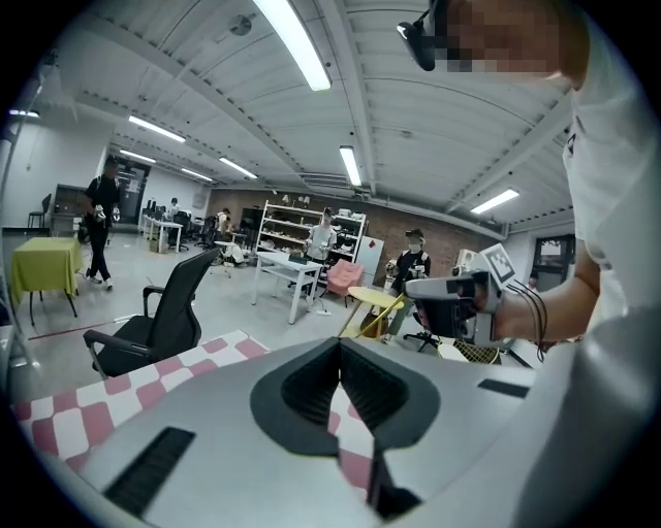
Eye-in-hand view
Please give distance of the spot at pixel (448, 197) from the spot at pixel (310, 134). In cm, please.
I get 324.9 centimetres.
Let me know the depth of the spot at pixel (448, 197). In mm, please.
2980 millimetres.
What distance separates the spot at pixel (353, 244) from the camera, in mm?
The camera is 3827 millimetres from the spot at pixel (353, 244).
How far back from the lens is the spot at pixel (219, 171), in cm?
Approximately 418.0 centimetres.
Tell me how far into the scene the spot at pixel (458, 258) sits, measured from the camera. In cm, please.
349.2 centimetres from the camera.
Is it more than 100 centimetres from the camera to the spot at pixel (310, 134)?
yes
